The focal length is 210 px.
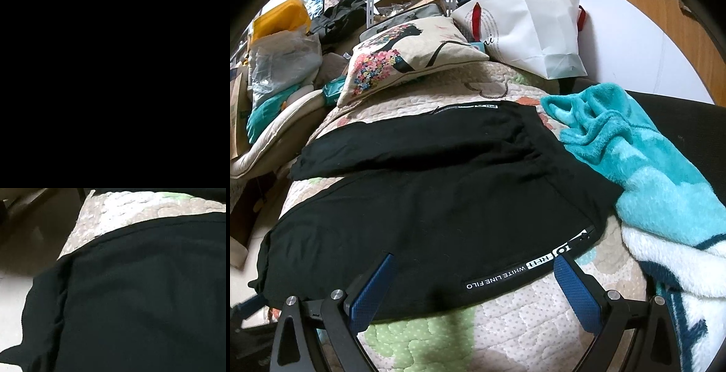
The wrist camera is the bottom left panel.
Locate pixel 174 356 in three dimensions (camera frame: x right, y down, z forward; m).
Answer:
(0.033, 0.041, 0.106)

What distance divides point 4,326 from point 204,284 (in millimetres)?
659

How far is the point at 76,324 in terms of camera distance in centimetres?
14.7

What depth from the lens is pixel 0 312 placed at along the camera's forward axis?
66.0 cm

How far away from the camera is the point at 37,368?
0.131 m

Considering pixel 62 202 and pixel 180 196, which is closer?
pixel 180 196

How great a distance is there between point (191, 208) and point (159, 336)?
140mm

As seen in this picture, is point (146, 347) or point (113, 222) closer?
point (146, 347)

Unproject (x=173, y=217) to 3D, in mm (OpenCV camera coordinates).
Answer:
(50, -57, 179)

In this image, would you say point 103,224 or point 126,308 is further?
point 103,224

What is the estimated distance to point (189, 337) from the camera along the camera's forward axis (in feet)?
0.360

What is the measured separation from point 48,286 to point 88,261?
4.0cm

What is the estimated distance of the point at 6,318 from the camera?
637 millimetres

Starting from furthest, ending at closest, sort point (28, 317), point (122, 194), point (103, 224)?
point (122, 194)
point (103, 224)
point (28, 317)

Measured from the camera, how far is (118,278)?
6.04 inches

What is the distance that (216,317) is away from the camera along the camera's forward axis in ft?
0.367

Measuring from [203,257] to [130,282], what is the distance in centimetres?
5.5

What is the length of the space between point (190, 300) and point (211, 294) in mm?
14

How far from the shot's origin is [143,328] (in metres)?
0.122

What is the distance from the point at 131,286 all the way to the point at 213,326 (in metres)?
0.061

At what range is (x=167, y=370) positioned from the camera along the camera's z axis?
0.335 feet

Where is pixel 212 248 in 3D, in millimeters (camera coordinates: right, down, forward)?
(72, -26, 145)

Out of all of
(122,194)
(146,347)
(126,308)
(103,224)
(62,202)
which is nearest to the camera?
(146,347)
